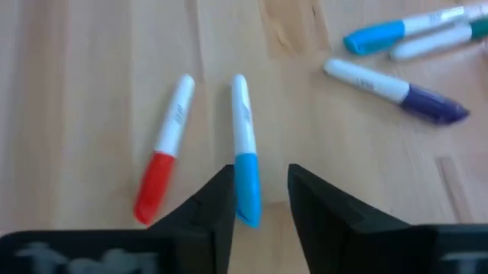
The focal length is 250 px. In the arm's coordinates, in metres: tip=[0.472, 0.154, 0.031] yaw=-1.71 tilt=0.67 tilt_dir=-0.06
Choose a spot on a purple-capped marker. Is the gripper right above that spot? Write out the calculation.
Purple-capped marker: at (400, 90)
Going straight down, the gripper lands at: (264, 186)
Offset right in the image ≈ 0.082 m
Offset up in the image ≈ 0.054 m
Image right, in the arm's axes = (cos(yaw), sin(yaw)) = (cos(-1.71), sin(-1.71)) = (-0.139, -0.990)
Image up, in the arm's axes = (-sin(yaw), cos(yaw)) = (0.990, -0.139)
Move = offset right × image right + offset up × image up = 0.082 × (-0.139, -0.990) + 0.054 × (0.990, -0.139) = (0.042, -0.089) m
Target = tip + move = (0.472, 0.154) + (0.042, -0.089) = (0.514, 0.065) m
Distance to move = √(0.042² + (-0.089)²) = 0.098 m
Lined up (within 0.02 m)? 0.098 ≥ 0.02, so no
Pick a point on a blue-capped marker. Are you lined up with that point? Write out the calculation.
Blue-capped marker: at (244, 148)
Going straight down, the gripper lands at: (264, 186)
Offset right in the image ≈ -0.011 m
Offset up in the image ≈ 0.019 m
Image right, in the arm's axes = (cos(yaw), sin(yaw)) = (cos(-1.71), sin(-1.71)) = (-0.139, -0.990)
Image up, in the arm's axes = (-sin(yaw), cos(yaw)) = (0.990, -0.139)
Move = offset right × image right + offset up × image up = -0.011 × (-0.139, -0.990) + 0.019 × (0.990, -0.139) = (0.020, 0.008) m
Target = tip + move = (0.472, 0.154) + (0.020, 0.008) = (0.492, 0.162) m
Distance to move = √(0.020² + 0.008²) = 0.022 m
Lined up (within 0.02 m)? 0.022 ≥ 0.02, so no
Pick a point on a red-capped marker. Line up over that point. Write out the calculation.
Red-capped marker: at (162, 152)
Going straight down, the gripper lands at: (264, 186)
Offset right in the image ≈ -0.057 m
Offset up in the image ≈ 0.017 m
Image right, in the arm's axes = (cos(yaw), sin(yaw)) = (cos(-1.71), sin(-1.71)) = (-0.139, -0.990)
Image up, in the arm's axes = (-sin(yaw), cos(yaw)) = (0.990, -0.139)
Move = offset right × image right + offset up × image up = -0.057 × (-0.139, -0.990) + 0.017 × (0.990, -0.139) = (0.025, 0.054) m
Target = tip + move = (0.472, 0.154) + (0.025, 0.054) = (0.497, 0.208) m
Distance to move = √(0.025² + 0.054²) = 0.060 m
Lined up before moving (within 0.02 m)? 0.060 ≥ 0.02, so no
